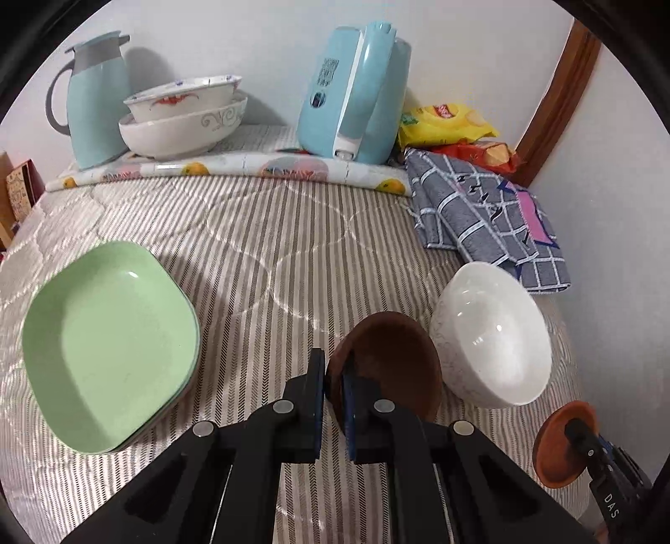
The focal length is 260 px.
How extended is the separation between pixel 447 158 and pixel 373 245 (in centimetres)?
16.7

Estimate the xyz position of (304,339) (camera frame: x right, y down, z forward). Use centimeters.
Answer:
(-2.0, 3.6, 18.9)

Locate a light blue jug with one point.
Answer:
(99,96)

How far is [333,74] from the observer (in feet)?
0.753

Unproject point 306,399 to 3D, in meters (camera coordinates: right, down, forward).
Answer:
(-0.008, 0.036, 0.082)

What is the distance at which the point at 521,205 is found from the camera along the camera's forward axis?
0.286 meters

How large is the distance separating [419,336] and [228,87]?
0.348m

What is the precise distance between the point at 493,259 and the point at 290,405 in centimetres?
22.1

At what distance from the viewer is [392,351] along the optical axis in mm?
129

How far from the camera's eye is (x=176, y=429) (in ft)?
0.431

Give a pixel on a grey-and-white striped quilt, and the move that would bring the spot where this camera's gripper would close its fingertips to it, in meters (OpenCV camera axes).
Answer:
(260, 251), offset (-0.064, -0.071, 0.095)

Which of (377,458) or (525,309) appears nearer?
(377,458)

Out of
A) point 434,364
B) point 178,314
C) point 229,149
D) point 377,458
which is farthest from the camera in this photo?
point 229,149

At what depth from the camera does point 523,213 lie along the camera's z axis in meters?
0.284

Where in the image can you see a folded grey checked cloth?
(482, 214)

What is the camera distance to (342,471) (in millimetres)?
141

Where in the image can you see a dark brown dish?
(394,360)

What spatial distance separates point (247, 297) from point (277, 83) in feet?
1.251

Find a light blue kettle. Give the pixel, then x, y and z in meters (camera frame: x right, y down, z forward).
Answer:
(356, 92), at (0.025, -0.195, 0.197)

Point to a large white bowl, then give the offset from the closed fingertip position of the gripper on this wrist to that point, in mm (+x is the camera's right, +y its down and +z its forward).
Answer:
(494,335), offset (149, 5, 67)

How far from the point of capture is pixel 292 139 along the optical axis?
35.7cm

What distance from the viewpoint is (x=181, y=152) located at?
9.75 inches

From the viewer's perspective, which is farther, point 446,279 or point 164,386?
point 446,279
